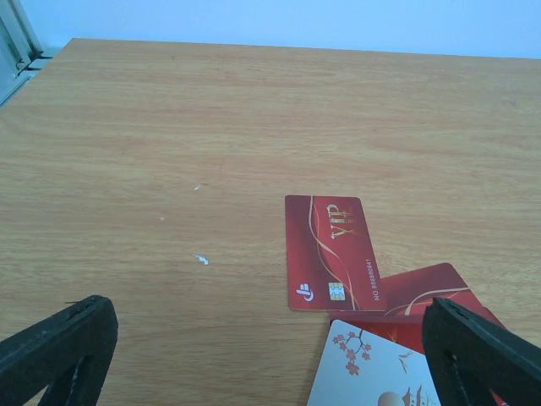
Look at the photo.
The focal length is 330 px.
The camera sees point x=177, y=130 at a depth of 29 centimetres.
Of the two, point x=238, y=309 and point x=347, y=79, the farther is point x=347, y=79.
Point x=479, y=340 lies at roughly 7 centimetres from the camera.
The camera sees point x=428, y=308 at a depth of 9 centimetres.
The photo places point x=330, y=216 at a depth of 23 centimetres.
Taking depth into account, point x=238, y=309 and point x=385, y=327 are 8 centimetres apart.
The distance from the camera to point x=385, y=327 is 17 centimetres.
